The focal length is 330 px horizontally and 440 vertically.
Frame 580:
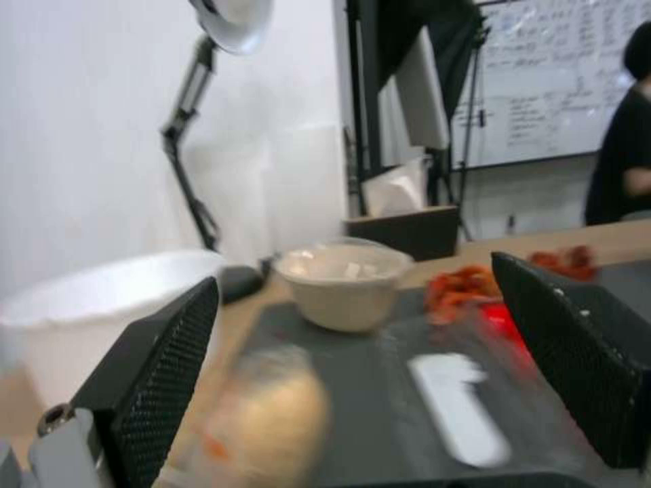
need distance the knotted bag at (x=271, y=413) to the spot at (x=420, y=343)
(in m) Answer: roughly 0.21 metres
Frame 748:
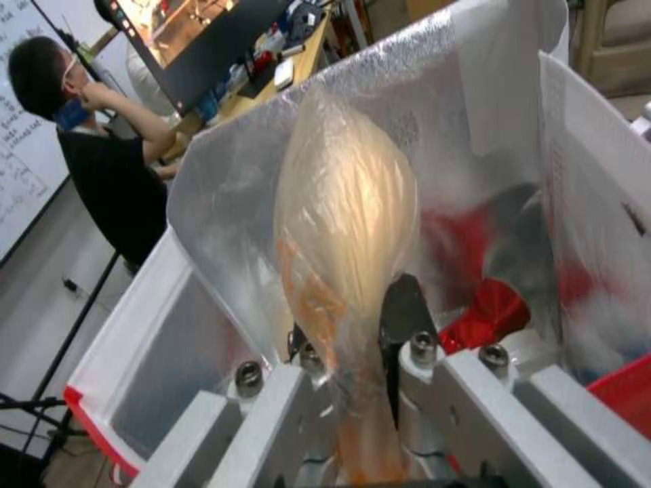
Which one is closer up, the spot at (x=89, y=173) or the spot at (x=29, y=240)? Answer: the spot at (x=89, y=173)
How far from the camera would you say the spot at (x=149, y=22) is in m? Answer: roughly 1.02 metres
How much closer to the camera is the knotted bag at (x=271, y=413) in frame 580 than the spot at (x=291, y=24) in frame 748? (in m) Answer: 1.06 metres
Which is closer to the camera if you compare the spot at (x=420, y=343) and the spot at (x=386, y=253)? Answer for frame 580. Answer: the spot at (x=420, y=343)
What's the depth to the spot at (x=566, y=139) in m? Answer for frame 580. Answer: roughly 2.51 metres
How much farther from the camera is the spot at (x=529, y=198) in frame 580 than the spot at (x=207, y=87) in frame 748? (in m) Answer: 1.64 metres
